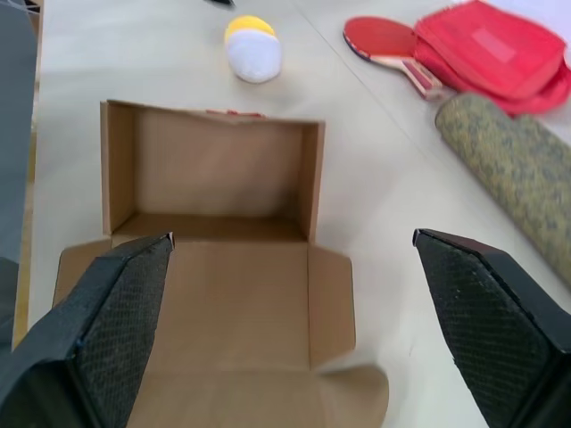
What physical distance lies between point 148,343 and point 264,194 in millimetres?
228

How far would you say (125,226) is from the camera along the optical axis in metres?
0.259

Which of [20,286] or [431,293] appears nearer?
[431,293]

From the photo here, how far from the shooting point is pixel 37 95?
0.383 metres

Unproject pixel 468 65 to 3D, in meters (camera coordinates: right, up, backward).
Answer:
(0.268, 0.209, -0.491)

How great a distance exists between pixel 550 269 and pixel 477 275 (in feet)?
1.085

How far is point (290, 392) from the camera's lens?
0.229 meters

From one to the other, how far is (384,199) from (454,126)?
137mm

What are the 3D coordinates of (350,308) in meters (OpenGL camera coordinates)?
(0.047, -0.063, -0.231)

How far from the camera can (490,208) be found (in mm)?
366

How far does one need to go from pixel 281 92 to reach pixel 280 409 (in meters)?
0.355

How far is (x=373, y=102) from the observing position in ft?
1.514

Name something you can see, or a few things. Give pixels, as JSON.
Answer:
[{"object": "box", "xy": [223, 259]}]

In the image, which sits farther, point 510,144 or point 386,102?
point 386,102

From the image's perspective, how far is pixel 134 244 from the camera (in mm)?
88

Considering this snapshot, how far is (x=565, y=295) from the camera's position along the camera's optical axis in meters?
0.306

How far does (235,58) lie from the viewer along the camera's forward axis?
0.429 metres

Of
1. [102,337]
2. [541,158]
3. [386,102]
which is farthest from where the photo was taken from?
[386,102]
